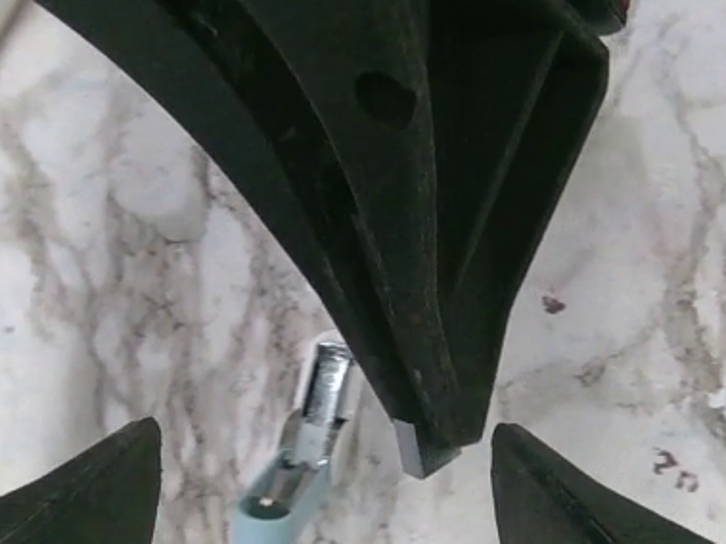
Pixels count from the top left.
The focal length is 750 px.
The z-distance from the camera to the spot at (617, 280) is 0.32 m.
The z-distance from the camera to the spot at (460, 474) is 0.31 m.
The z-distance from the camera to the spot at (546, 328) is 0.32 m.
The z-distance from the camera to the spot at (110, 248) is 0.37 m.
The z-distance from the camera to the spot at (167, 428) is 0.34 m.
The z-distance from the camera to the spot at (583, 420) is 0.31 m.
